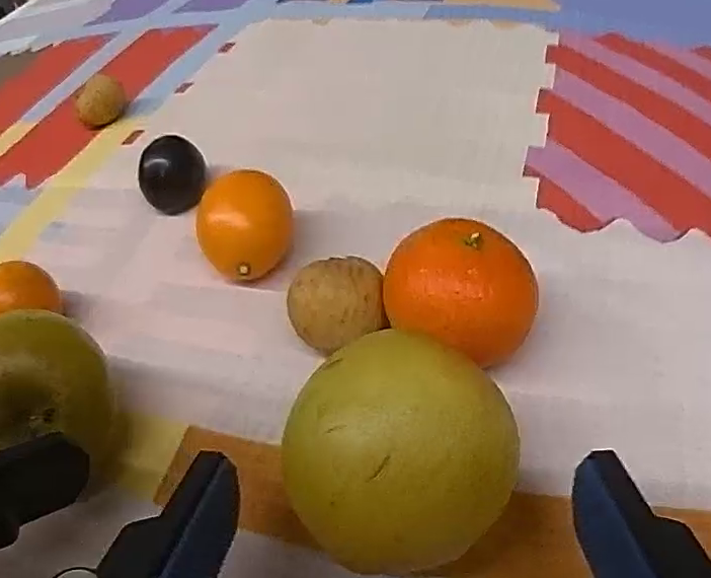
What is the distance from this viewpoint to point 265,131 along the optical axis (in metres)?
0.270

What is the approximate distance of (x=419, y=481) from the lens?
103 millimetres

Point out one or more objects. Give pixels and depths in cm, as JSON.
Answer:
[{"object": "large yellow-green round fruit", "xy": [399, 448], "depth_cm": 10.5}, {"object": "dark plum", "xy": [171, 172], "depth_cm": 22.4}, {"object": "small tan fruit", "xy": [336, 304], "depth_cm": 16.2}, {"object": "oval orange fruit", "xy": [245, 223], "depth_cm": 18.7}]

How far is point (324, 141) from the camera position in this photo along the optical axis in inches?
10.15

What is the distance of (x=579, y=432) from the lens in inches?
5.83

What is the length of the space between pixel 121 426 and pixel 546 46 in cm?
27.3

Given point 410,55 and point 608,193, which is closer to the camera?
point 608,193

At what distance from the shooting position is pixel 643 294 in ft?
0.578

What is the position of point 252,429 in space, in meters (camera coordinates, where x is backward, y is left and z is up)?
(-0.163, 0.028, -0.037)

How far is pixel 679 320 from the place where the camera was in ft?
0.547

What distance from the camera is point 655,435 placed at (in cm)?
14.3

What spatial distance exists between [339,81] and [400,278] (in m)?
0.171

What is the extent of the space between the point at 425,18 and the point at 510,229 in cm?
19.8

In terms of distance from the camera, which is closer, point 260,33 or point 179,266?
point 179,266

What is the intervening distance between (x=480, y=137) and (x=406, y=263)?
111 millimetres

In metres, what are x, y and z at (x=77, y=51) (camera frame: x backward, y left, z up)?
(-0.400, 0.205, 0.171)

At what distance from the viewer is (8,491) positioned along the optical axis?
10.9 cm

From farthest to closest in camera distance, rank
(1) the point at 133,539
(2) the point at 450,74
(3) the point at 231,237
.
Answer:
(2) the point at 450,74 > (3) the point at 231,237 > (1) the point at 133,539
